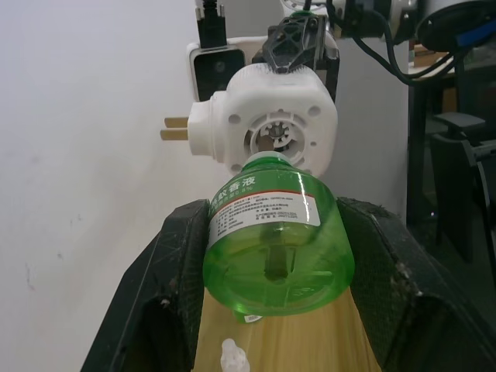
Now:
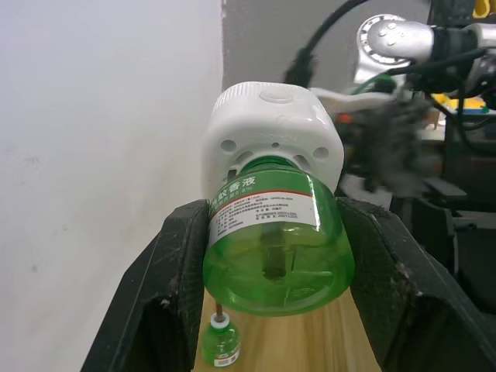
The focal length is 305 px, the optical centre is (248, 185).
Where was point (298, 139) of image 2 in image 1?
moved
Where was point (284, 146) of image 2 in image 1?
moved
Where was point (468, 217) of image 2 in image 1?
[489, 144]
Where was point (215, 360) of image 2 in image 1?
[245, 316]
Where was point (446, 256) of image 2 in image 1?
[473, 187]
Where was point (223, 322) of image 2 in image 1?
hidden
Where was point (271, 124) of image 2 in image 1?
moved
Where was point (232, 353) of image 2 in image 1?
hidden
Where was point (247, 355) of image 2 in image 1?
hidden
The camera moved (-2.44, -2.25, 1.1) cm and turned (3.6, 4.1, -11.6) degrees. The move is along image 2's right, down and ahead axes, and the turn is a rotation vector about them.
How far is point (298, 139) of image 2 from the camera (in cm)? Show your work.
Match in image 1: it moved, so can't triangulate
Estimated depth ≈ 10.9 cm
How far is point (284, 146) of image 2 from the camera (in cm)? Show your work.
Match in image 1: it moved, so can't triangulate
Estimated depth ≈ 10.7 cm
